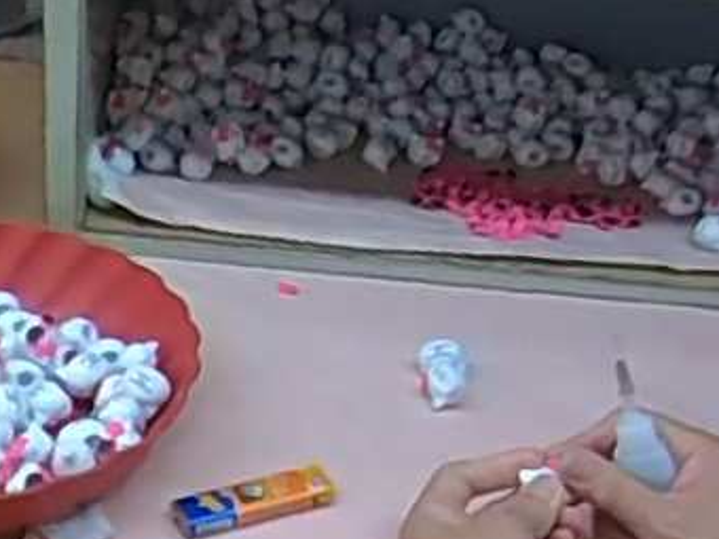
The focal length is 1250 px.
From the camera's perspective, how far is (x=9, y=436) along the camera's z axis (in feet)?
1.971

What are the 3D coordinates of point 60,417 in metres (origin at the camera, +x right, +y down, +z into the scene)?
(-0.154, 0.076, 0.634)

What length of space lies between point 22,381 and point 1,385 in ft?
0.048

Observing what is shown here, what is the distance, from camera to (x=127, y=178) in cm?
84.0

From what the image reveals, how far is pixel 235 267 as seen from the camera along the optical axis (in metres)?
0.813

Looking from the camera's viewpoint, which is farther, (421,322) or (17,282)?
(421,322)

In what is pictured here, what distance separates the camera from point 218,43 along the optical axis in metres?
0.948

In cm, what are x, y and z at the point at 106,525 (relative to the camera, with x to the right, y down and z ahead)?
(-11.8, 12.0, 57.7)

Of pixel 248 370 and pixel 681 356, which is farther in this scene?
pixel 681 356

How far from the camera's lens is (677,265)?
0.859m

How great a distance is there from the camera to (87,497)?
1.852 ft

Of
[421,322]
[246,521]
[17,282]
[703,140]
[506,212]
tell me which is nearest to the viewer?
[246,521]

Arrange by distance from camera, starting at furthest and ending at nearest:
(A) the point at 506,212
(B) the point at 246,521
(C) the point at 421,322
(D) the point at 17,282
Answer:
1. (A) the point at 506,212
2. (C) the point at 421,322
3. (D) the point at 17,282
4. (B) the point at 246,521

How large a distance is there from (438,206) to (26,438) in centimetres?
38.3

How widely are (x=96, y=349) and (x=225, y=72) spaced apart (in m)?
0.347

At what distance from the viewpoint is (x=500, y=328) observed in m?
0.808

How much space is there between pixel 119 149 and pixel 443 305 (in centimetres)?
24.6

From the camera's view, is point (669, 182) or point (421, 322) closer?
point (421, 322)

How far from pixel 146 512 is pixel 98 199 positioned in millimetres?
283

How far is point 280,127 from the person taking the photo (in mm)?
938

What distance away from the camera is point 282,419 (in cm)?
68.3

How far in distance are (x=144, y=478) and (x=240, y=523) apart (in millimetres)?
52

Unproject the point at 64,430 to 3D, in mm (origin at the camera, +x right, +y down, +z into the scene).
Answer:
(-146, 80, 610)
